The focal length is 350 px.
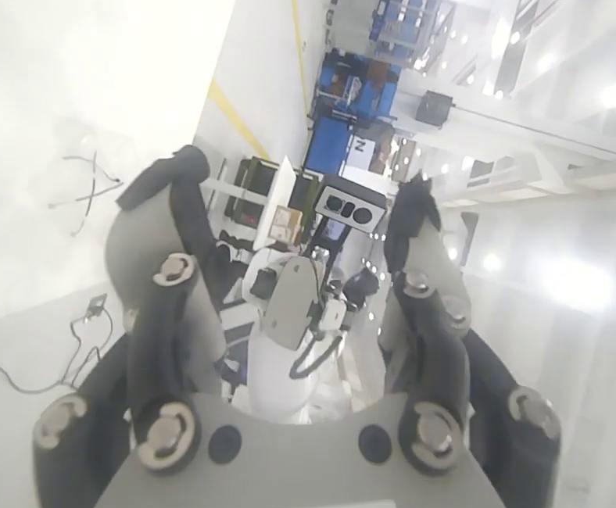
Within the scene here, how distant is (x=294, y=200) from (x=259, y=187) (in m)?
0.36

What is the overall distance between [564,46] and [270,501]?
7384 millimetres

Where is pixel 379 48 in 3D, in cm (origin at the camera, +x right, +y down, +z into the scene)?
(115.5, -332.2, 509.0)

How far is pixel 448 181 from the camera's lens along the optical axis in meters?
6.59

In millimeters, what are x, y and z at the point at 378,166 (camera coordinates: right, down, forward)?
(1414, -1778, 6689)

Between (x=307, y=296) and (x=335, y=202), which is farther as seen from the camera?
(x=335, y=202)

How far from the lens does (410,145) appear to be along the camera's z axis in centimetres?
663.6

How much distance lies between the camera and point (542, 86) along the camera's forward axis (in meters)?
5.39

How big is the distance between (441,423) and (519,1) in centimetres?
772.8

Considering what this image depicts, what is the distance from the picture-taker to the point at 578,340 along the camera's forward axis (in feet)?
13.52

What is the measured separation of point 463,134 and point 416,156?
1.27 metres

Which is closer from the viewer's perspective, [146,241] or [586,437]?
[146,241]

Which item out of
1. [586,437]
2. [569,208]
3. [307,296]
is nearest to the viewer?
[307,296]

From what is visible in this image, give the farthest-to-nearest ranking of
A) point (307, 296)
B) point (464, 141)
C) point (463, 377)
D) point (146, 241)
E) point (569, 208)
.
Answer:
point (464, 141) → point (569, 208) → point (307, 296) → point (146, 241) → point (463, 377)

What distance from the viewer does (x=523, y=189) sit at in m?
5.19

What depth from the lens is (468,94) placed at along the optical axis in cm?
554.2

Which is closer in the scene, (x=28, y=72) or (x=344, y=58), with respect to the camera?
(x=28, y=72)

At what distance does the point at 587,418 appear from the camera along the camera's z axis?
387.0cm

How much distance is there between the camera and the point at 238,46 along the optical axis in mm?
2209

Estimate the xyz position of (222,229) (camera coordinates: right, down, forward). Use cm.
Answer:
(-81.7, -26.9, 334.0)

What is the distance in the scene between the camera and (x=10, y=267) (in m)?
0.33

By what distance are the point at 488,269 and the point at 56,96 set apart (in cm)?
608.7

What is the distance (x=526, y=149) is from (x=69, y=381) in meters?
6.29
